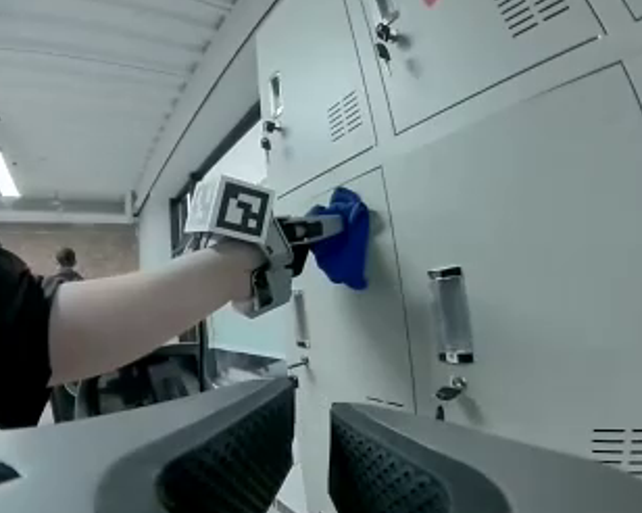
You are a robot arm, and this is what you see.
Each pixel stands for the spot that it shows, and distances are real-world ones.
> Straight-line distance, the spot at pixel (547, 253) to the spot at pixel (69, 172)? A rough figure will do. Don't use digits.
Three hundred sixty-five centimetres
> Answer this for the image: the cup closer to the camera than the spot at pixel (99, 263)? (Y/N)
Not found
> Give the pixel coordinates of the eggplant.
Not visible
